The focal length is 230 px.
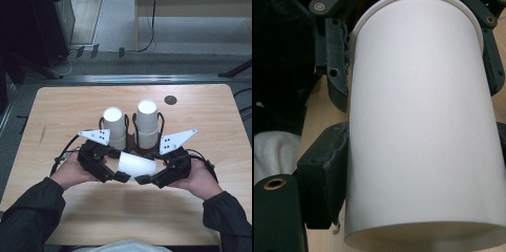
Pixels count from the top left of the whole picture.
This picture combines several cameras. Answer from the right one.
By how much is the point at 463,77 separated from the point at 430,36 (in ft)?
0.065

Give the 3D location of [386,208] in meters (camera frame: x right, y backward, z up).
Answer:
(0.002, -0.061, -0.022)

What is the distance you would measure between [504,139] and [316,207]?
2.61 inches

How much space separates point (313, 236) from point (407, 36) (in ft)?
0.705

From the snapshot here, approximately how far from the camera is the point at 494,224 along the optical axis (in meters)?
0.059

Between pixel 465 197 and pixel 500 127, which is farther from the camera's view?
pixel 500 127

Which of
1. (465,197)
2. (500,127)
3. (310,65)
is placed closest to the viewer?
(465,197)

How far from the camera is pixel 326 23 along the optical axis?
0.387 ft

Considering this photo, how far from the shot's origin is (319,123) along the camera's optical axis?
1.111 ft

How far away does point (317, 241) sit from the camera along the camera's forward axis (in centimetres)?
22.3

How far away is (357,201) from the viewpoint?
6.9 centimetres

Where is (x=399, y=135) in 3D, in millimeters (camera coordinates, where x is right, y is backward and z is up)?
(6, -68, -3)

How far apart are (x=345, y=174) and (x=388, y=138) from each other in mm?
23

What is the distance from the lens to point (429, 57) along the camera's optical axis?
78 mm

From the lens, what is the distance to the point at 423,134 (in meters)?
0.066

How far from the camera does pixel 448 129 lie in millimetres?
67

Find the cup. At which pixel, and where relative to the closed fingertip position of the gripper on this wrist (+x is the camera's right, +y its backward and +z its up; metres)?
(425,130), offset (-0.006, 0.045, 0.005)
